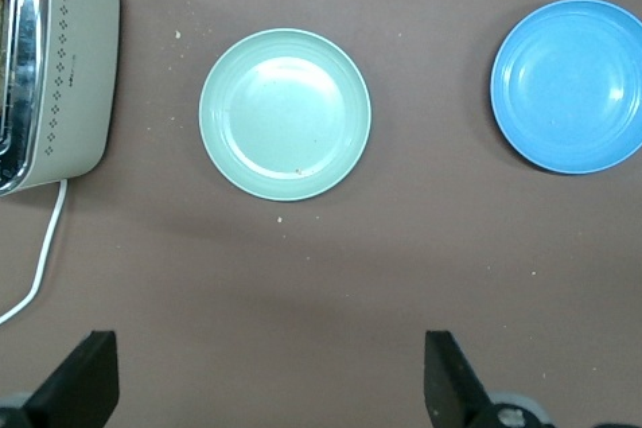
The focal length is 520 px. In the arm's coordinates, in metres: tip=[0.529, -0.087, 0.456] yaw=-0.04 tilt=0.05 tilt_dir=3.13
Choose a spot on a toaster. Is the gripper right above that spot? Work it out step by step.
Toaster: at (61, 18)
Spot straight below the gripper: (317, 162)
Offset right in the image ≈ -0.231 m
Offset up in the image ≈ 0.154 m
Image right, in the arm's axes = (cos(yaw), sin(yaw)) = (cos(-0.04), sin(-0.04)) = (0.999, -0.040)
Image up, in the arm's axes = (-sin(yaw), cos(yaw)) = (0.040, 0.999)
Move = offset right × image right + offset up × image up = -0.231 × (0.999, -0.040) + 0.154 × (0.040, 0.999) = (-0.225, 0.163) m
New position = tip + move = (0.529, -0.087) + (-0.225, 0.163) = (0.304, 0.076) m
Length of the move = √((-0.225)² + 0.163²) = 0.278 m
Lined up (within 0.02 m)? 0.278 ≥ 0.02, so no
